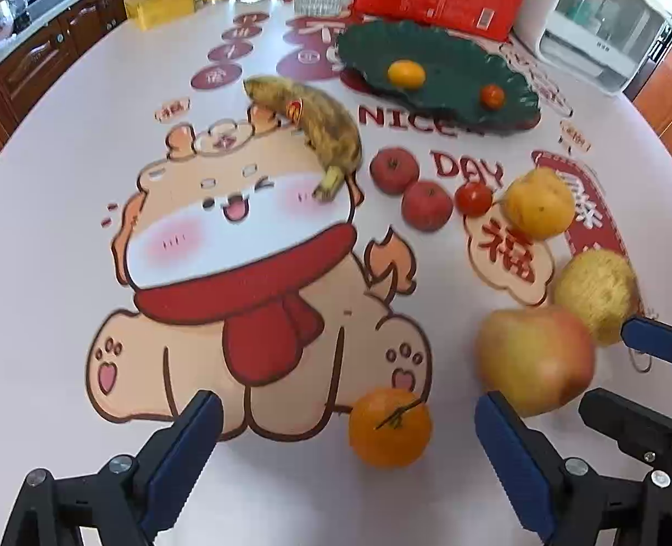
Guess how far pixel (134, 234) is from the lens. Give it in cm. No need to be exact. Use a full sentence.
From the lens, pixel (134, 234) is about 21 centimeters away.
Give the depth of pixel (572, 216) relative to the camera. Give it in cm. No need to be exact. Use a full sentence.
Looking through the camera, pixel (572, 216) is about 20 centimeters away.
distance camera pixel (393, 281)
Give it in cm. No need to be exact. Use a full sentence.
The depth at pixel (393, 281) is 21 centimeters.
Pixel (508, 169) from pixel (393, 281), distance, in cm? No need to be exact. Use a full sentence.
Between pixel (508, 169) and pixel (393, 281), the distance is 17 centimeters.
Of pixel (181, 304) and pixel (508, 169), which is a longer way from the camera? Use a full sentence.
Between pixel (181, 304) and pixel (508, 169), the one lying at greater depth is pixel (508, 169).
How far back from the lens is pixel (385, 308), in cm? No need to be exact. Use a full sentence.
Pixel (385, 308) lies at roughly 20 centimeters from the camera.
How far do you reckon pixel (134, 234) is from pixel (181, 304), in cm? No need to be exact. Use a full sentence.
In the real scene, pixel (134, 234) and pixel (181, 304) are separated by 7 centimeters, point to point.
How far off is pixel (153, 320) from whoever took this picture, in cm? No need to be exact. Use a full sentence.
Pixel (153, 320) lies at roughly 18 centimeters from the camera.
